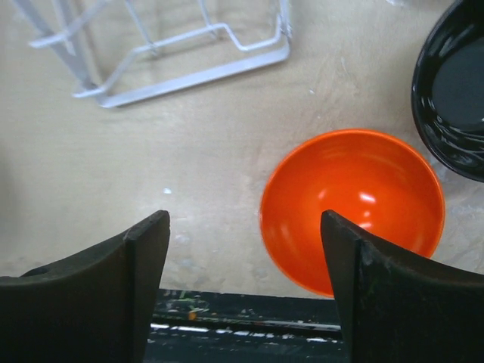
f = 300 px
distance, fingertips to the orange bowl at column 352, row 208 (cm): 10.4
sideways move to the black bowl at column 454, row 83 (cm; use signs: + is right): +14.0
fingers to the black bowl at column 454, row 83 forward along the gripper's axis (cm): 9.5
